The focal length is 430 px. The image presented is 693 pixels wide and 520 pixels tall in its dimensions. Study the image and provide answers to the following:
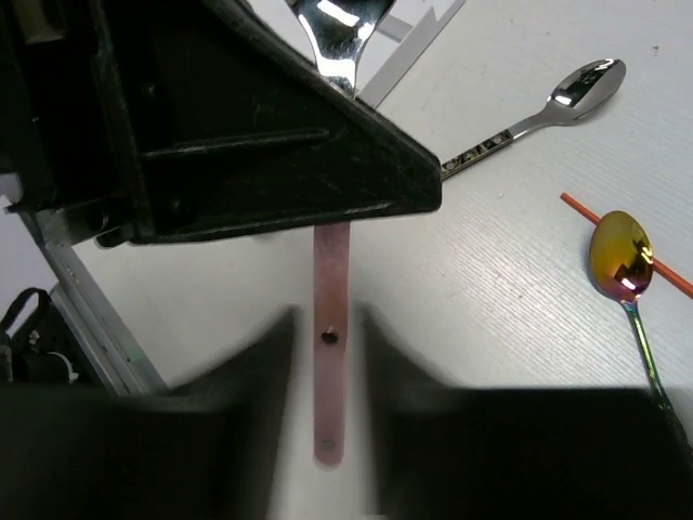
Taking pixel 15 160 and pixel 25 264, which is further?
pixel 25 264

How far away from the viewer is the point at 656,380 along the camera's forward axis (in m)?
0.301

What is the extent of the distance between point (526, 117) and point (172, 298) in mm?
396

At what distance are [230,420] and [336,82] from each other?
100 millimetres

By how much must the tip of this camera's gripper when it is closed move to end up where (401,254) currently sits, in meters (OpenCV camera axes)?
(0.056, -0.028, 0.236)

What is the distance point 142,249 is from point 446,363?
360mm

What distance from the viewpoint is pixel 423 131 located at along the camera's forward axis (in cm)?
40.8

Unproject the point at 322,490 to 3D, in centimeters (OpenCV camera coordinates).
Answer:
(-2.1, 19.0, 35.9)

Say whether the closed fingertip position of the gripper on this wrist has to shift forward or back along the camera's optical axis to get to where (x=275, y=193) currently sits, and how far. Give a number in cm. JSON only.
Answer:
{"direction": "back", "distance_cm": 3.0}

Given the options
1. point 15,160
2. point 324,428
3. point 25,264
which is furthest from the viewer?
point 25,264

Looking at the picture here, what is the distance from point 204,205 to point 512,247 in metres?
0.298

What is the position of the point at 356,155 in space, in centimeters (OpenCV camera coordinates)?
(0.3, -3.1, 11.7)

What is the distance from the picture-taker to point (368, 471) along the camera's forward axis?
1.149ft

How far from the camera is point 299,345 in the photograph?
39.7cm

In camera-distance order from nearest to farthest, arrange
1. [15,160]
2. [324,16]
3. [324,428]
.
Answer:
[15,160] → [324,16] → [324,428]

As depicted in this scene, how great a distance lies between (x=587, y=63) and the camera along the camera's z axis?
37.3 cm

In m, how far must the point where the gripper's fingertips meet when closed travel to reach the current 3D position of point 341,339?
0.013

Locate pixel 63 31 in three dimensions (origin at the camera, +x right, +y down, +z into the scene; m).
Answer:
(-0.064, -0.053, 0.095)

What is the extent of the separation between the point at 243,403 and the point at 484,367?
30.6cm

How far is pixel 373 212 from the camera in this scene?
12.1 cm

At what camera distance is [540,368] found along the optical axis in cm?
32.8

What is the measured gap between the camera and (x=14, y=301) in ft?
1.679

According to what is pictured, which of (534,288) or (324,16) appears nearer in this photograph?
(324,16)

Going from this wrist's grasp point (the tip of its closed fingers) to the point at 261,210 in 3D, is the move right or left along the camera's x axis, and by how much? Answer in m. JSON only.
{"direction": "left", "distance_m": 0.018}

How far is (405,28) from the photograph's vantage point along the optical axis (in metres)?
0.414

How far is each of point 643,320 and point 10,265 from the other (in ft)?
2.296
